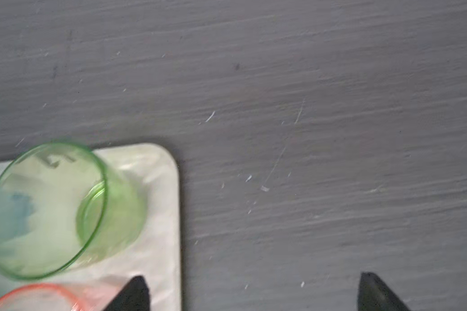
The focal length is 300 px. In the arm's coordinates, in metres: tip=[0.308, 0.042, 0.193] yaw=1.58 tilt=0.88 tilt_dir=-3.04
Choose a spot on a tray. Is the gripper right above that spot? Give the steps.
Tray: at (169, 197)
Spot straight below the gripper: (284, 267)
Offset right in the picture ≈ -0.109 m
Offset up in the picture ≈ 0.055 m
Picture right, in the arm's axes = (cos(yaw), sin(yaw)) = (cos(1.58), sin(1.58)) = (-0.009, 1.000)
Picture up, in the arm's axes = (-sin(yaw), cos(yaw)) = (-1.000, -0.009)
Move = offset right × picture right + offset up × picture up = -0.109 × (-0.009, 1.000) + 0.055 × (-1.000, -0.009) = (-0.054, -0.109) m
Target = tip + move = (0.308, 0.042) + (-0.054, -0.109) = (0.254, -0.067) m
Length of the move = √((-0.054)² + (-0.109)²) = 0.122 m
Lined up (within 0.02 m)? 0.122 ≥ 0.02, so no
